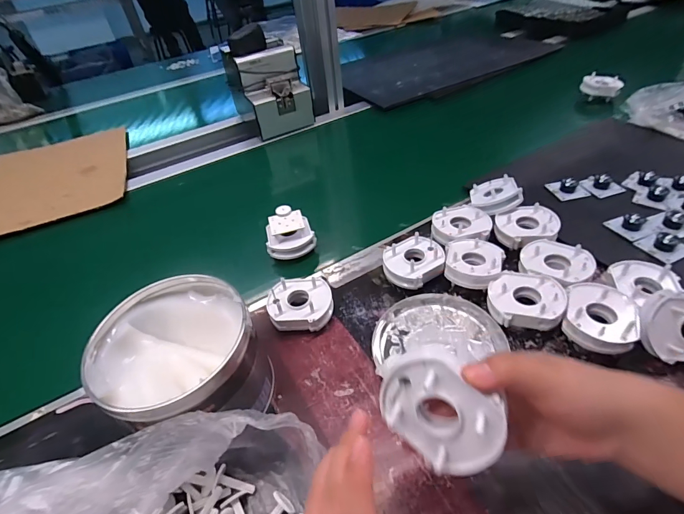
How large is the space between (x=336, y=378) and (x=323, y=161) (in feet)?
2.340

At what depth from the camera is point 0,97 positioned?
3.279 ft

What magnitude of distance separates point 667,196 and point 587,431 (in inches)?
17.74

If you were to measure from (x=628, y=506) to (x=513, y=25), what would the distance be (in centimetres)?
138.3

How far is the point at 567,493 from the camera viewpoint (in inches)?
11.05

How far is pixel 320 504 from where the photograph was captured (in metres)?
0.199

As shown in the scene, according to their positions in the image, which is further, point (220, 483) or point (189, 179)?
point (189, 179)

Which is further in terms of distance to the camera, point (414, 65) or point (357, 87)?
point (414, 65)

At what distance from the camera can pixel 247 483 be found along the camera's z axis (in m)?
0.305

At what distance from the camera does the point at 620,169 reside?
557 mm

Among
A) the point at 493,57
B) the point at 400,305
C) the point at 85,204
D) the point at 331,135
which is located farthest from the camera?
the point at 493,57

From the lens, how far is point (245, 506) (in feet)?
0.963

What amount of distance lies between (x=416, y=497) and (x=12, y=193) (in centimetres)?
85.1

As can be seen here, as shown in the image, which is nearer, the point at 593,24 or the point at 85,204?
the point at 85,204

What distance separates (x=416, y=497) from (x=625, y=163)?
22.36 inches

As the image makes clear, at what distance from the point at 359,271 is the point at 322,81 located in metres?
0.541

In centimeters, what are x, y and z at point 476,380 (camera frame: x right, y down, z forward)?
(7.3, 6.7, 20.1)

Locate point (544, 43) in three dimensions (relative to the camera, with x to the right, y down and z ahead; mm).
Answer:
(590, -620, 1089)

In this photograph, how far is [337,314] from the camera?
42.4 cm

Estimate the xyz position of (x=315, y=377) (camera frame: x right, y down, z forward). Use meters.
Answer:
(-0.026, 0.118, 0.369)

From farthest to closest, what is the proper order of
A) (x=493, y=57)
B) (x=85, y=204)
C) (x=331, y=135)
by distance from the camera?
(x=493, y=57) > (x=331, y=135) > (x=85, y=204)

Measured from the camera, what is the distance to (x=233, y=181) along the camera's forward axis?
752 mm

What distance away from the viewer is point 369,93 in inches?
34.22
